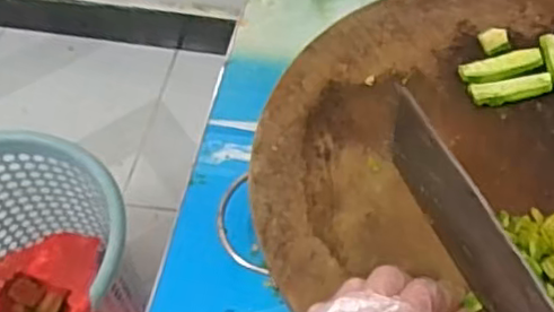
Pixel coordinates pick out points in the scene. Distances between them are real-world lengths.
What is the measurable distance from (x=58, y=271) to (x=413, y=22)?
1.679 ft

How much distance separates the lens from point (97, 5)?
1.24 m

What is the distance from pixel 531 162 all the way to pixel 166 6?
81.6cm

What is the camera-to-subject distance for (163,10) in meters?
1.20

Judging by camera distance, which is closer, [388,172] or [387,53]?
[388,172]

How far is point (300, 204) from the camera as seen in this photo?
49.3cm

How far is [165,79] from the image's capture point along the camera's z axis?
1.23 m

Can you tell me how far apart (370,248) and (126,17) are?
2.900 ft

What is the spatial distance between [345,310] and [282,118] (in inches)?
6.93

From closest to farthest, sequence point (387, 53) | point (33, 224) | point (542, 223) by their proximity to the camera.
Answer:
point (542, 223), point (387, 53), point (33, 224)

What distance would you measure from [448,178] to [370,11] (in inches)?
8.91

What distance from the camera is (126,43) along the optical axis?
1283 millimetres

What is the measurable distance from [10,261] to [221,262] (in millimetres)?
560

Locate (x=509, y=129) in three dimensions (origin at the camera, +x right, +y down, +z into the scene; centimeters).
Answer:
(16.9, -1.9, 50.2)

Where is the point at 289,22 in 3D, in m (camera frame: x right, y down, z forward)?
(0.012, -0.119, 0.643)

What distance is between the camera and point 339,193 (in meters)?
0.49

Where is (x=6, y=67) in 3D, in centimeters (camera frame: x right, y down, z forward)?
(-43.1, -14.6, 128.0)

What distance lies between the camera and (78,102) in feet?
4.06

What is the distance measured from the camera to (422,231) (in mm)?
467

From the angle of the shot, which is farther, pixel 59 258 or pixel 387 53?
pixel 59 258

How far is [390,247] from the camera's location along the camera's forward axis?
0.47 metres

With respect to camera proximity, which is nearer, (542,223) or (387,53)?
(542,223)

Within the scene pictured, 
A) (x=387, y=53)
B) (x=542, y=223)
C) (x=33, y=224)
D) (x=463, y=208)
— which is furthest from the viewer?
(x=33, y=224)
